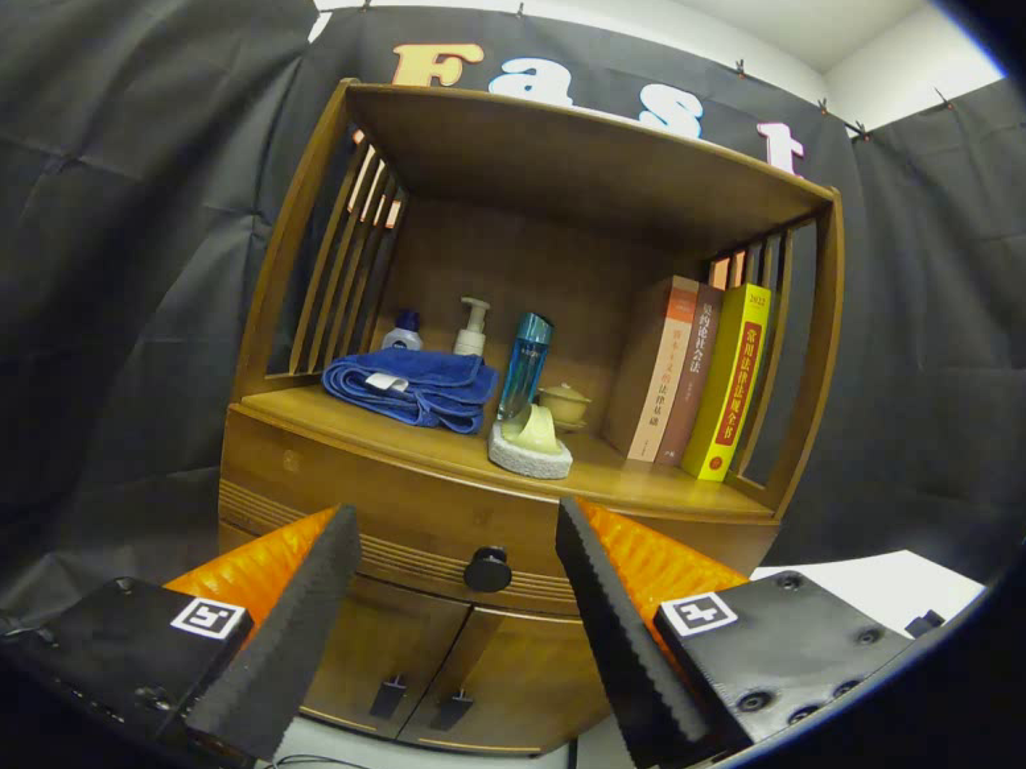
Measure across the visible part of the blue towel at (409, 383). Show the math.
Physical span ≈ 19.7 cm
Opposite edges: (326, 369), (489, 397)
Span in the image = √((489 - 326)² + (397 - 369)²) = 165 px
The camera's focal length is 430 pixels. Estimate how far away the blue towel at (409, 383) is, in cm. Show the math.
Depth = focal length · physical span / span in the image = 430 · 19.7 / 165 = 51.3 cm
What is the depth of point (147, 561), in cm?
74.4
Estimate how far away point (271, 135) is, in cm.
103.8
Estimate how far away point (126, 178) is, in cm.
64.0
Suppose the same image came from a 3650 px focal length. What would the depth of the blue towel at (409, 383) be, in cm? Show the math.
Depth = focal length · physical span / span in the image = 3650 · 19.7 / 165 = 435.8 cm
